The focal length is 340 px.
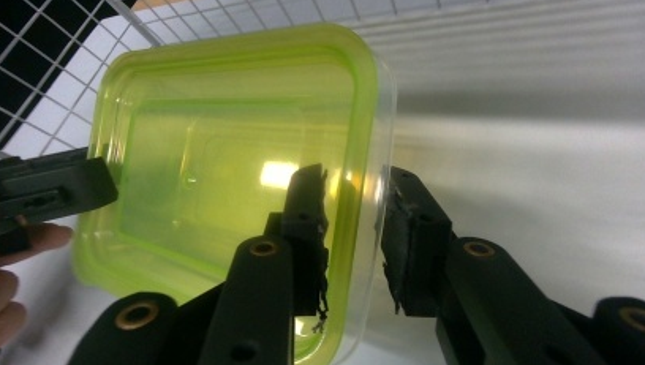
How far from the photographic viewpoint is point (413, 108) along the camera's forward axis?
0.174 metres

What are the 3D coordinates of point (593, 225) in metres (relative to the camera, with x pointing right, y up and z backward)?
(0.094, -0.015, -0.120)

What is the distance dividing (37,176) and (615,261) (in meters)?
0.228

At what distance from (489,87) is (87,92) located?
1.323 feet

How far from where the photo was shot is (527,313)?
0.052 m

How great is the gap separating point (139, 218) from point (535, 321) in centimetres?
17.9

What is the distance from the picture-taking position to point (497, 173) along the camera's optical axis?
14.2 cm

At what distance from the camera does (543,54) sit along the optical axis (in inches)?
6.24

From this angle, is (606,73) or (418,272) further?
(606,73)

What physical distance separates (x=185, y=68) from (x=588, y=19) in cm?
19.0

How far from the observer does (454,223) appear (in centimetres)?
14.0

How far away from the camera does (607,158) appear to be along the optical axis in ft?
0.420

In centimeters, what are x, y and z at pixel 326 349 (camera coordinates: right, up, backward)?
(0.1, -4.2, -8.7)

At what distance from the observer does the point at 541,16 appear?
16.8 cm

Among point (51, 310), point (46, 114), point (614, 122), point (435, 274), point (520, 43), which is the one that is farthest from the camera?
point (46, 114)

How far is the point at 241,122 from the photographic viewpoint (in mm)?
160

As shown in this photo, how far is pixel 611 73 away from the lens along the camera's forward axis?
0.142 metres

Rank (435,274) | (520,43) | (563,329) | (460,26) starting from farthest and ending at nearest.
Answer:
(460,26), (520,43), (435,274), (563,329)

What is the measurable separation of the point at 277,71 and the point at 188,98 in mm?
57

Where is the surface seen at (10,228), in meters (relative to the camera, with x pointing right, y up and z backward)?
(-0.142, -0.021, -0.153)

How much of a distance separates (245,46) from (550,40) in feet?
0.459

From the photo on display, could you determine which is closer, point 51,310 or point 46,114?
point 51,310
